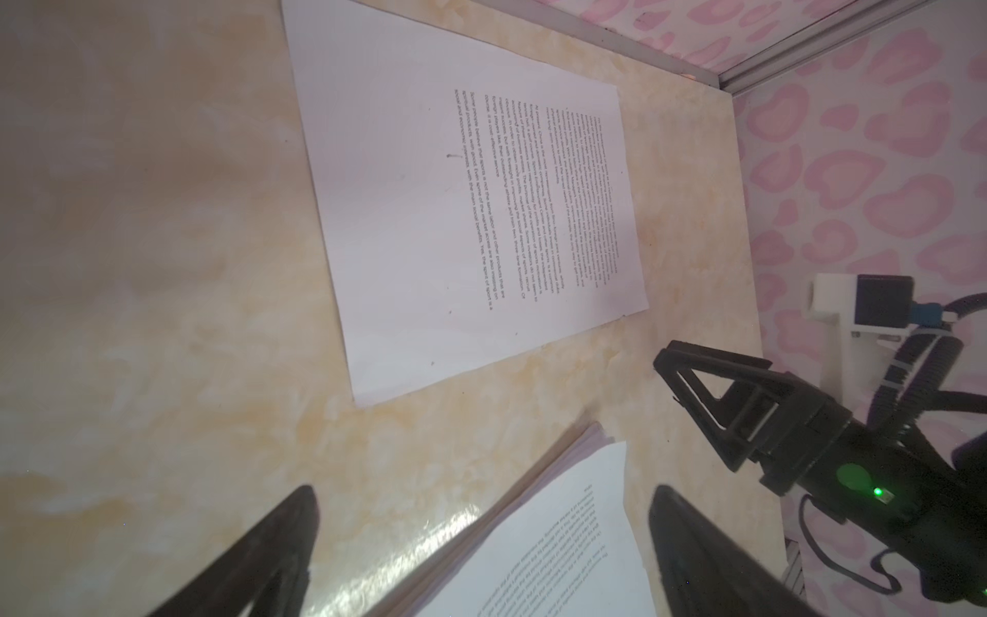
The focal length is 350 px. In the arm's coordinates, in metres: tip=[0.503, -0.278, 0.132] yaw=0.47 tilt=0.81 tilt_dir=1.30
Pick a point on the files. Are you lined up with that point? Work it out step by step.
Files: at (561, 533)
Spot straight below the gripper: (355, 426)
Offset right in the picture ≈ 0.160 m
Offset up in the picture ≈ -0.098 m
Picture right, in the arm's axes = (cos(yaw), sin(yaw)) = (cos(0.47), sin(0.47)) = (0.892, 0.453)
Picture up, in the arm's axes = (-sin(yaw), cos(yaw)) = (-0.453, 0.892)
Move = offset right × picture right + offset up × picture up = 0.160 × (0.892, 0.453) + (-0.098) × (-0.453, 0.892) = (0.187, -0.015) m
New position = tip + move = (0.503, -0.278) + (0.187, -0.015) = (0.690, -0.293) m
Distance to move = √(0.187² + (-0.015)²) = 0.188 m
Lined up (within 0.02 m)? 0.188 ≥ 0.02, so no
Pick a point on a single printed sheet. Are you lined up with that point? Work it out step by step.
Single printed sheet: at (469, 203)
Spot straight below the gripper: (355, 426)
Offset right in the picture ≈ 0.071 m
Offset up in the picture ≈ 0.132 m
Picture right, in the arm's axes = (cos(yaw), sin(yaw)) = (cos(0.47), sin(0.47)) = (0.892, 0.453)
Picture up, in the arm's axes = (-sin(yaw), cos(yaw)) = (-0.453, 0.892)
Move = offset right × picture right + offset up × picture up = 0.071 × (0.892, 0.453) + 0.132 × (-0.453, 0.892) = (0.004, 0.150) m
New position = tip + move = (0.503, -0.278) + (0.004, 0.150) = (0.507, -0.128) m
Distance to move = √(0.004² + 0.150²) = 0.150 m
Lined up (within 0.02 m)? 0.150 ≥ 0.02, so no
